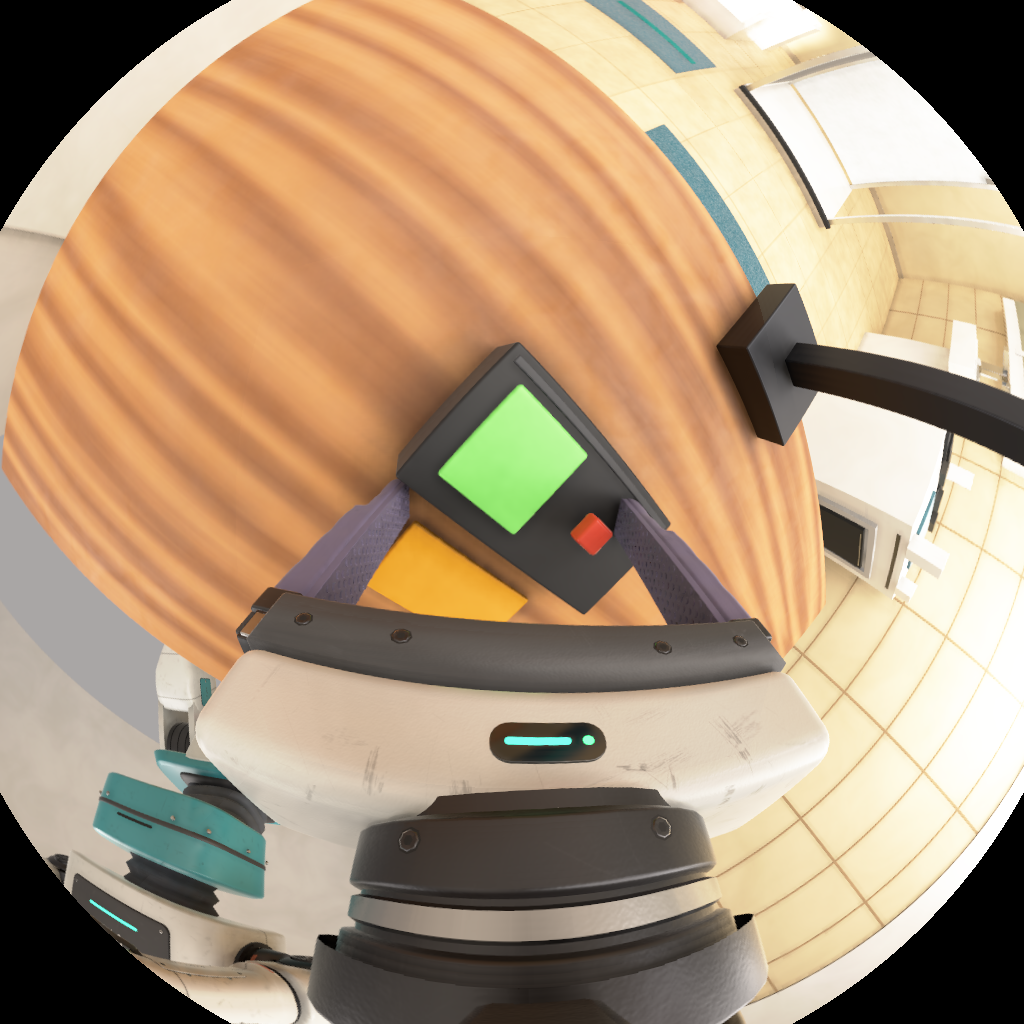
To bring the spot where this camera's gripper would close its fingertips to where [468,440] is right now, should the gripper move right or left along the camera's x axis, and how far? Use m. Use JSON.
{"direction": "left", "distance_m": 0.023}

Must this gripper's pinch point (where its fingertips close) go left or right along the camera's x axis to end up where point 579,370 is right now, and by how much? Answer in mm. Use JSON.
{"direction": "right", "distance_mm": 42}

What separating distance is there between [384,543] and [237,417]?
129 millimetres

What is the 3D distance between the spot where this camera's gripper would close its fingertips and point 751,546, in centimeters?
31.2

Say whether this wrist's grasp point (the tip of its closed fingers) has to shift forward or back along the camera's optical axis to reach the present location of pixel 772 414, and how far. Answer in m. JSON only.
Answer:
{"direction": "forward", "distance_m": 0.026}

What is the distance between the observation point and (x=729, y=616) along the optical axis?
3.90 inches

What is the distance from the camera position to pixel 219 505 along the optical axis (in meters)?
0.178

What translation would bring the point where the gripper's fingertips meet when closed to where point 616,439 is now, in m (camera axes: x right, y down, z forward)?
(0.073, -0.049, 0.032)

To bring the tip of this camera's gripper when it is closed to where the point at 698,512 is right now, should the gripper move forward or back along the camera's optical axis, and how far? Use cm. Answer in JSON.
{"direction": "forward", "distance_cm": 8.5}

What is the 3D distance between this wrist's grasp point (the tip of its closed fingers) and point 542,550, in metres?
0.030

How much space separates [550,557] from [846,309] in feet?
8.698

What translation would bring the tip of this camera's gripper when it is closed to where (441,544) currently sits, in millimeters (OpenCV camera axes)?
(-48, 24, 20)

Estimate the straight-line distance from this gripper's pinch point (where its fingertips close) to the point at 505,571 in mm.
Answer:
68

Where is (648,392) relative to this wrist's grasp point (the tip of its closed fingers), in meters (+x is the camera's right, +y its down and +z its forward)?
(0.097, -0.084, 0.024)

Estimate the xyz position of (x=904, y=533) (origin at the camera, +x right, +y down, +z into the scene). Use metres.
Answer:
(1.310, 0.072, 0.640)

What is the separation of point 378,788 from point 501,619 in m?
0.235

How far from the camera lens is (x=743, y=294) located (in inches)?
8.64

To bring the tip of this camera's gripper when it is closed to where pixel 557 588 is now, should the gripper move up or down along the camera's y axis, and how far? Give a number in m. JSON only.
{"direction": "down", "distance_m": 0.052}

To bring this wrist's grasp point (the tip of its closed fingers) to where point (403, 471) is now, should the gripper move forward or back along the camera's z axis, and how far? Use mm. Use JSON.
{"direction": "back", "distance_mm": 43}

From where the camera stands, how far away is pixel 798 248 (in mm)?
989
